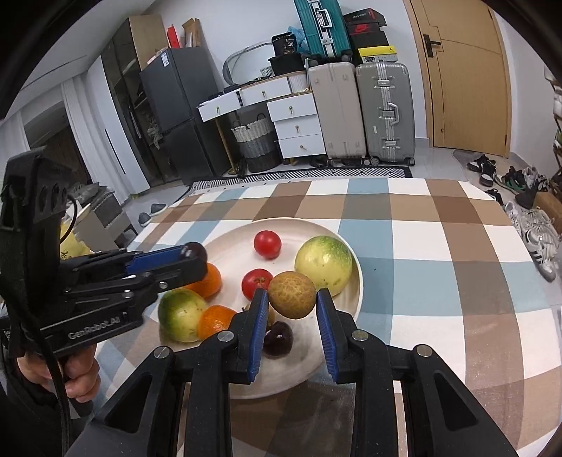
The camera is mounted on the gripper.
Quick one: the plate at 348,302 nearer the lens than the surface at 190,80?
yes
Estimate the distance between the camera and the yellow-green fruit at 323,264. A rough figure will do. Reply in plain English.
Roughly 7 in.
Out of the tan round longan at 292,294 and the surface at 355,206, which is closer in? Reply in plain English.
Going with the tan round longan at 292,294.
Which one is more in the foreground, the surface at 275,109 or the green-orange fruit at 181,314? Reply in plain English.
Closer: the green-orange fruit at 181,314
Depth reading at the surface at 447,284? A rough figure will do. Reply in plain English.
It's roughly 7 in from the lens.
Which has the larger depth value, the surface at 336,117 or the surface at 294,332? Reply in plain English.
The surface at 336,117 sits farther back.
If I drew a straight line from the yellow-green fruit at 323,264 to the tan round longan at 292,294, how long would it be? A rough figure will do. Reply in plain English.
Estimated: 2 in.
